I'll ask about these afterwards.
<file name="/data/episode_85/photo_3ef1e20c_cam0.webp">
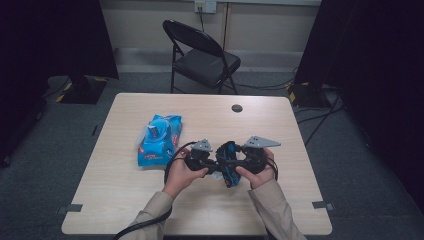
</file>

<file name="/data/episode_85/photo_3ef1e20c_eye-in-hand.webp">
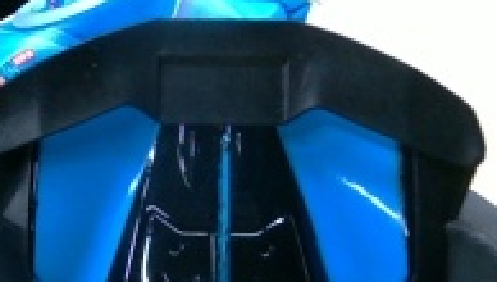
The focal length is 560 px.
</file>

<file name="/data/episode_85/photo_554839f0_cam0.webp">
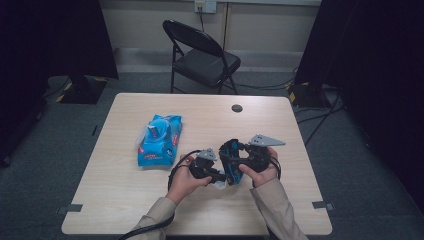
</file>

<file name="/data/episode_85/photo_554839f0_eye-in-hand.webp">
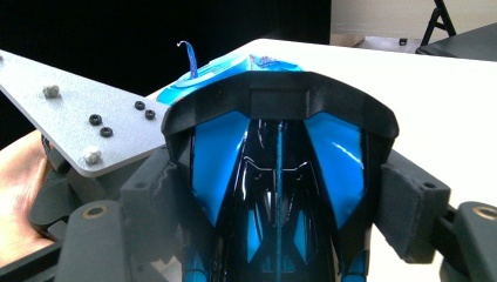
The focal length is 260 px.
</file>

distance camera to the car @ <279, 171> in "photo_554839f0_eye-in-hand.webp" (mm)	75
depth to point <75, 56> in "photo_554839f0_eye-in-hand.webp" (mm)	711
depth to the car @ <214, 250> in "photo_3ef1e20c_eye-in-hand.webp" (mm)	83
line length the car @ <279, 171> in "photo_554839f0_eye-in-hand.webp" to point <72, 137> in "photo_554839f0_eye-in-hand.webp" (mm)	78
